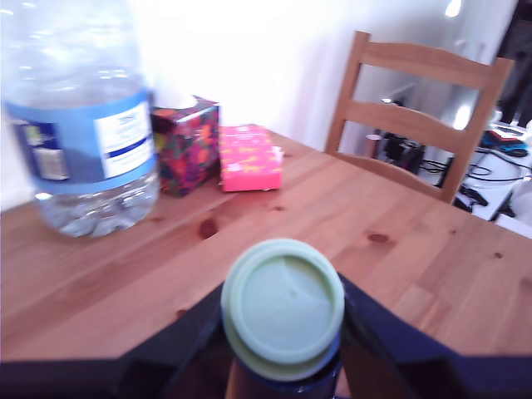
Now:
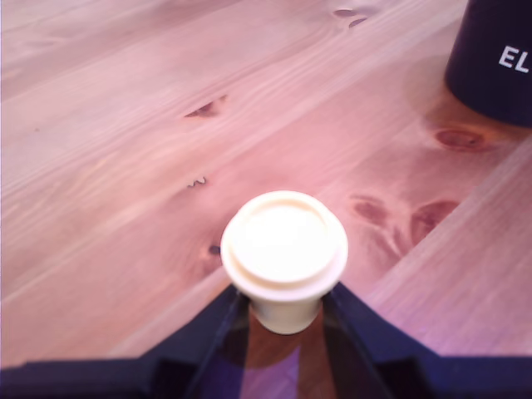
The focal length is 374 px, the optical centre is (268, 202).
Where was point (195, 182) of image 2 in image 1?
out of view
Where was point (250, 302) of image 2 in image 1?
on the gripper
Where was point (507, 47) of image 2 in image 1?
out of view
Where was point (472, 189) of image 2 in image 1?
out of view
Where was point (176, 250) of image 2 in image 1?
out of view
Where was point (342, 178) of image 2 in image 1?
out of view
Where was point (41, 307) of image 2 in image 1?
out of view
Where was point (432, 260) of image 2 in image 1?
out of view
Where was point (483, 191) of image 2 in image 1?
out of view
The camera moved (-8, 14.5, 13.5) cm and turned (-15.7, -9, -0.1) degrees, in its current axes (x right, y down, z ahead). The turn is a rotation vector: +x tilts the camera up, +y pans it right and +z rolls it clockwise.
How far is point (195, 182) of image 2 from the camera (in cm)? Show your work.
Same point in image 1: out of view, so can't triangulate
Depth ≈ 18.2 cm
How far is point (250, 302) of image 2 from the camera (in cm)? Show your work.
Same point in image 1: it moves with the camera, so can't triangulate
Depth ≈ 11.7 cm
